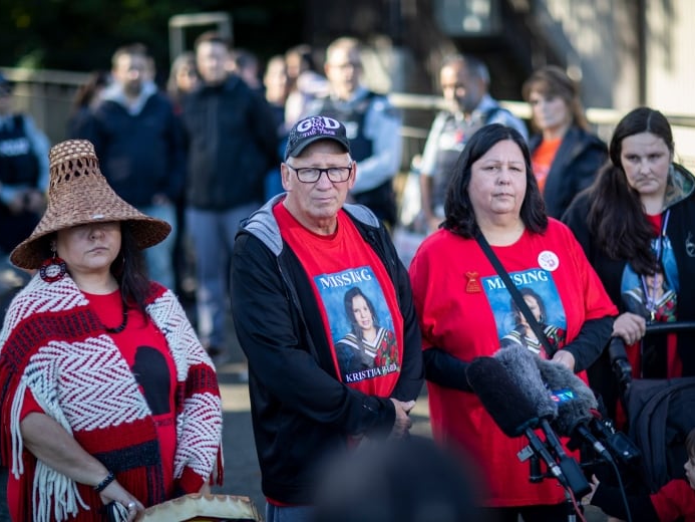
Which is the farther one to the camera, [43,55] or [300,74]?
[43,55]

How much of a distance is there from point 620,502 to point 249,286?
156 cm

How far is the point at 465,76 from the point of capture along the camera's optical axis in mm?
14144

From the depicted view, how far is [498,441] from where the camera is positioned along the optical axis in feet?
25.1

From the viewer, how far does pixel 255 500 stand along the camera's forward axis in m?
11.1

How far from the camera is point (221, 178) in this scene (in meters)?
16.2

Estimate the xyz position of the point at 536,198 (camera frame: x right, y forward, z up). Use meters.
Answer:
(0.75, 8.08, 0.25)

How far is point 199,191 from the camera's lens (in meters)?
16.3

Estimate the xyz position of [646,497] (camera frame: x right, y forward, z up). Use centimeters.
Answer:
(112, 763, -88)

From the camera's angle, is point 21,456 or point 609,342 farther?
point 609,342

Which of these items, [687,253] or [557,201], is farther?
[557,201]

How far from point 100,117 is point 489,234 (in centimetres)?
955

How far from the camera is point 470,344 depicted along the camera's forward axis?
25.3 ft

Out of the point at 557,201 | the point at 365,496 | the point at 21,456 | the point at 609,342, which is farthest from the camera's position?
the point at 557,201

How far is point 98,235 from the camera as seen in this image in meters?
7.48

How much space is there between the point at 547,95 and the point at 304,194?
611 centimetres

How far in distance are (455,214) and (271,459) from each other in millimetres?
1388

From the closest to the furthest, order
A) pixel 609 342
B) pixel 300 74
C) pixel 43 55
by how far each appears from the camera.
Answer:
pixel 609 342
pixel 300 74
pixel 43 55

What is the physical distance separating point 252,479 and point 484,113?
3665 mm

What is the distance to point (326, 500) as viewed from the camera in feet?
12.5

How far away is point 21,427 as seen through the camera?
23.1ft

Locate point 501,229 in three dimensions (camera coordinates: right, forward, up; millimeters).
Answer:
(606, 7997, 124)

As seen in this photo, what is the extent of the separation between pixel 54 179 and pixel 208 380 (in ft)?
3.14
